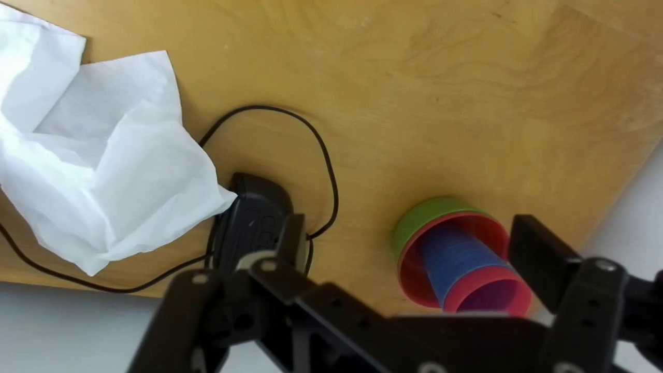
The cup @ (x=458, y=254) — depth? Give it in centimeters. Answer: Looks like 35.7 centimeters.
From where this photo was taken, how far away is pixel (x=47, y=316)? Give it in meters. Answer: It's 0.379 meters away.
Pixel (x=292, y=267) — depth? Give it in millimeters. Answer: Roughly 116 millimeters from the viewpoint.
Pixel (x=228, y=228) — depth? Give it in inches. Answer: It's roughly 13.0 inches from the lens.
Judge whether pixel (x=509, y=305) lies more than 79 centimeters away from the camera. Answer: No
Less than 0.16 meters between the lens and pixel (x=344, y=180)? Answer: No
